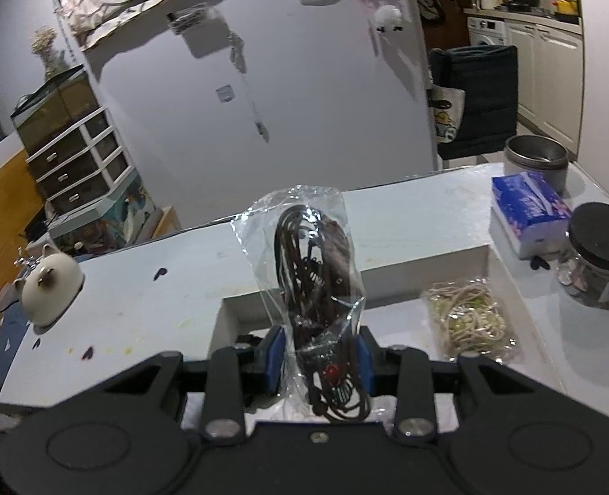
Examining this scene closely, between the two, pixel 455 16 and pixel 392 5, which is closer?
pixel 392 5

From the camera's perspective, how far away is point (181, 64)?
37.29 inches

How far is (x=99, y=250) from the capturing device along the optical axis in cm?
104.3

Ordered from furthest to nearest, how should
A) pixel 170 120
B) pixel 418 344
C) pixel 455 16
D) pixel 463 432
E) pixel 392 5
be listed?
pixel 455 16 → pixel 170 120 → pixel 392 5 → pixel 418 344 → pixel 463 432

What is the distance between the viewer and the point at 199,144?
1.150 m

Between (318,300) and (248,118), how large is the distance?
1.080 m

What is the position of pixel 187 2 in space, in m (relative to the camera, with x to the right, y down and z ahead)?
(-0.391, -0.789, 0.799)

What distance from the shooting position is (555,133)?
1600mm

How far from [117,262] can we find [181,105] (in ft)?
2.241

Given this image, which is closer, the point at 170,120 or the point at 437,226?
the point at 437,226

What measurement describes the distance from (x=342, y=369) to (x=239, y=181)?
1.187m

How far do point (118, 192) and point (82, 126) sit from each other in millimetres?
289

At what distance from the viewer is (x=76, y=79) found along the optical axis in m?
0.863

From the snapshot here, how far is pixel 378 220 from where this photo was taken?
19.29 inches

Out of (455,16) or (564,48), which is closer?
(564,48)

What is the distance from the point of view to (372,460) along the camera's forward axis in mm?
47

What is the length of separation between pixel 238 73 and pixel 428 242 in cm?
89.3

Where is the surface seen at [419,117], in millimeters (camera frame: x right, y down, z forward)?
(405, -467, 1061)

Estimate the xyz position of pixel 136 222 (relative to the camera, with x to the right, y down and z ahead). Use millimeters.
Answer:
(-657, -98, 1169)

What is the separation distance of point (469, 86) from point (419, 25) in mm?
300

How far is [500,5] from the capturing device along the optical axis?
169.9 cm

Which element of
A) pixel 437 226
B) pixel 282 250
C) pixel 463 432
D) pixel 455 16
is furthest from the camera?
pixel 455 16

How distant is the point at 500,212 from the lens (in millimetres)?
397
